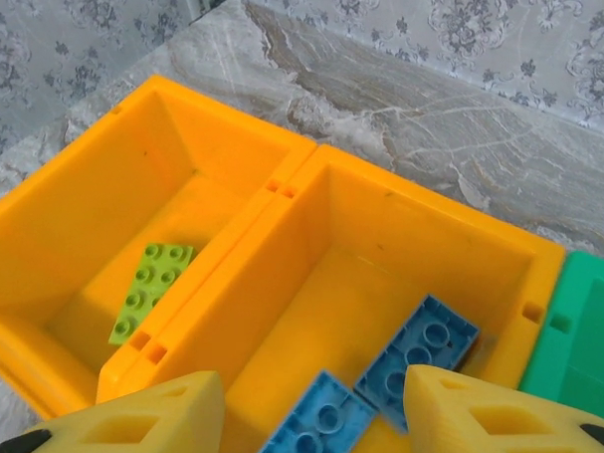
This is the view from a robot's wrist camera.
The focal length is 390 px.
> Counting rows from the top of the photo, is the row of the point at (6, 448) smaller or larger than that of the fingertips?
larger
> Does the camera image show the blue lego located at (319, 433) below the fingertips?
yes
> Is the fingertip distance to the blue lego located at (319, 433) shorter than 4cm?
no
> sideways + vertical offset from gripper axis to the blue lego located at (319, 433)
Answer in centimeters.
right: 0.4; down: 8.3
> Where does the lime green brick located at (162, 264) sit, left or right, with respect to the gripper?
left
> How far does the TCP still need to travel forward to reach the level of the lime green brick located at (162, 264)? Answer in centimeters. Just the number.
13.5
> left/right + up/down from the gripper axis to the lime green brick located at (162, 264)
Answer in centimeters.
left: 8.8; down: 4.1
